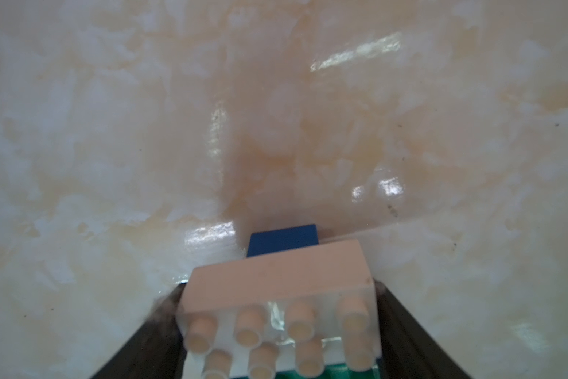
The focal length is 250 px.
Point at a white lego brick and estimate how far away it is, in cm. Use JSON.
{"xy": [301, 294], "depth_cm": 7.6}
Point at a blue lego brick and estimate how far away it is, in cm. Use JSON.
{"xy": [296, 237], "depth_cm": 11.2}
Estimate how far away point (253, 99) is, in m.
0.101
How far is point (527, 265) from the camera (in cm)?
12.0
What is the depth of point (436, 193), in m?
0.110
